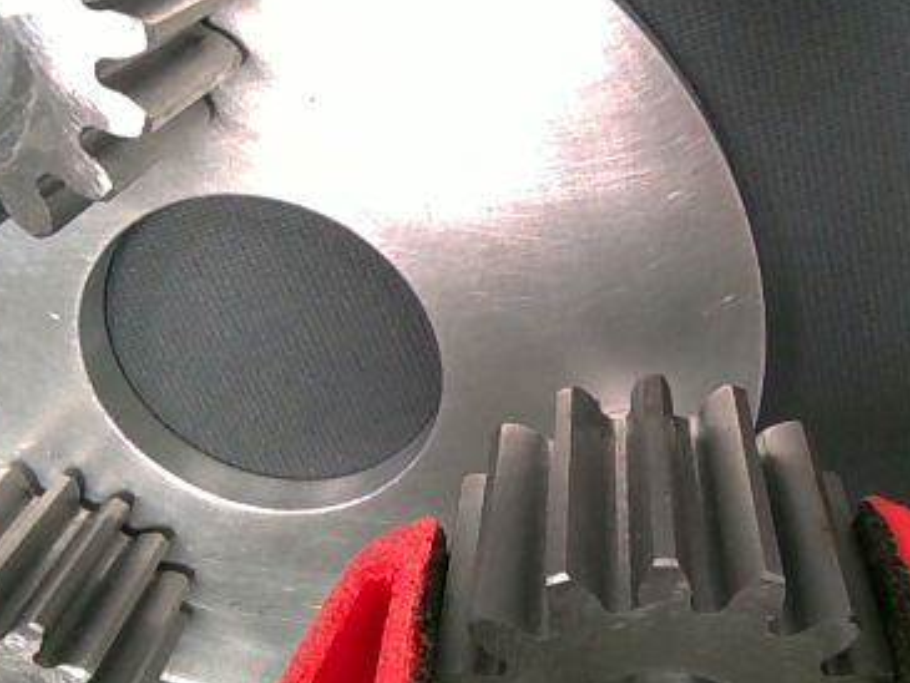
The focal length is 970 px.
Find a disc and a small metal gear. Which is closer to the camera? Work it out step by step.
Disc: at (512, 218), depth: about 11.9 cm
Small metal gear: at (649, 654), depth: about 8.0 cm
Compare the depths: 8.0 < 11.9
Answer: small metal gear
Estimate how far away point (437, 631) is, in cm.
8.4
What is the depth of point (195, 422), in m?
0.14
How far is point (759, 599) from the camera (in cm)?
7.7
